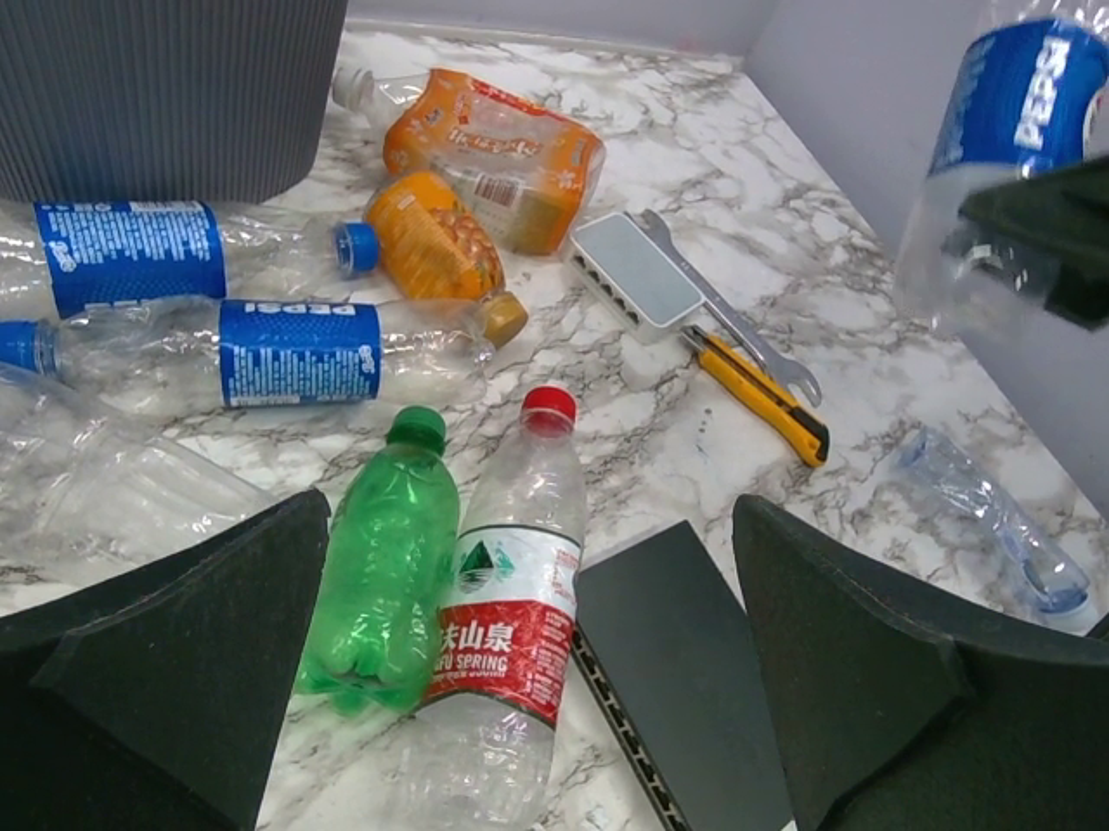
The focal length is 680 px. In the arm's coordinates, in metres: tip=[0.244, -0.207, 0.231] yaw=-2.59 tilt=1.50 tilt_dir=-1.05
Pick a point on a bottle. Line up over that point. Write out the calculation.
Bottle: at (371, 650)
Where the gripper would land: (390, 687)
Offset right in the image: about -0.011 m
Offset up in the image: about 0.011 m
Image right, in the arm's axes = (cos(yaw), sin(yaw)) = (cos(-2.59), sin(-2.59)) = (-0.852, -0.524)
Image up, in the arm's axes = (-sin(yaw), cos(yaw)) = (0.524, -0.852)
Move = offset right * image right + offset up * image up = -0.011 * (-0.852, -0.524) + 0.011 * (0.524, -0.852) = (0.015, -0.004) m
New position = tip + move = (0.244, -0.207) + (0.015, -0.004) = (0.259, -0.211) m
Length of the move = sqrt(0.015^2 + (-0.004)^2) = 0.016 m
Lined up already (within 0.02 m)? 0.016 < 0.02, so yes
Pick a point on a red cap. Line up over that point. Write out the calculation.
Red cap: at (557, 399)
Where the gripper would land: (390, 687)
Offset right in the image: about 0.073 m
Offset up in the image: about 0.168 m
Image right, in the arm's axes = (cos(yaw), sin(yaw)) = (cos(-2.59), sin(-2.59)) = (-0.852, -0.524)
Image up, in the arm's axes = (-sin(yaw), cos(yaw)) = (0.524, -0.852)
Move = offset right * image right + offset up * image up = 0.073 * (-0.852, -0.524) + 0.168 * (0.524, -0.852) = (0.026, -0.181) m
New position = tip + move = (0.244, -0.207) + (0.026, -0.181) = (0.270, -0.388) m
Length of the move = sqrt(0.026^2 + (-0.181)^2) = 0.183 m
Lined up already (within 0.02 m)? 0.183 >= 0.02, so no
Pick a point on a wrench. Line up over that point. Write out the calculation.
Wrench: at (791, 373)
Where the gripper would land: (390, 687)
Offset right in the image: about 0.291 m
Offset up in the image: about 0.280 m
Image right, in the arm's axes = (cos(yaw), sin(yaw)) = (cos(-2.59), sin(-2.59)) = (-0.852, -0.524)
Image up, in the arm's axes = (-sin(yaw), cos(yaw)) = (0.524, -0.852)
Move = offset right * image right + offset up * image up = 0.291 * (-0.852, -0.524) + 0.280 * (0.524, -0.852) = (-0.101, -0.391) m
New position = tip + move = (0.244, -0.207) + (-0.101, -0.391) = (0.143, -0.598) m
Length of the move = sqrt((-0.101)^2 + (-0.391)^2) = 0.404 m
Lined up already (within 0.02 m)? 0.404 >= 0.02, so no
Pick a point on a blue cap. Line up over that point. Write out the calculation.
Blue cap: at (356, 238)
Where the gripper would land: (390, 687)
Offset right in the image: about -0.055 m
Offset up in the image: about 0.258 m
Image right, in the arm's axes = (cos(yaw), sin(yaw)) = (cos(-2.59), sin(-2.59)) = (-0.852, -0.524)
Image up, in the arm's axes = (-sin(yaw), cos(yaw)) = (0.524, -0.852)
Move = offset right * image right + offset up * image up = -0.055 * (-0.852, -0.524) + 0.258 * (0.524, -0.852) = (0.182, -0.191) m
New position = tip + move = (0.244, -0.207) + (0.182, -0.191) = (0.426, -0.398) m
Length of the move = sqrt(0.182^2 + (-0.191)^2) = 0.264 m
Lined up already (within 0.02 m)? 0.264 >= 0.02, so no
